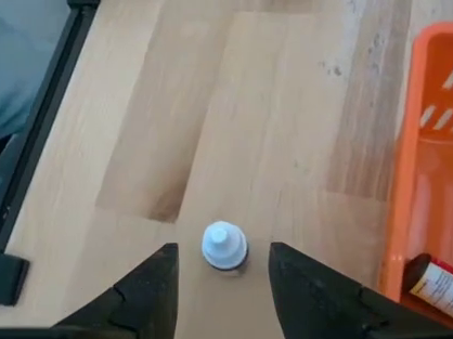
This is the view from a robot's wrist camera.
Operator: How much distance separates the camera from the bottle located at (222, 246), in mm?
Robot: Depth: 126mm.
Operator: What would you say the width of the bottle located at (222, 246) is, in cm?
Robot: Probably around 1.8cm.
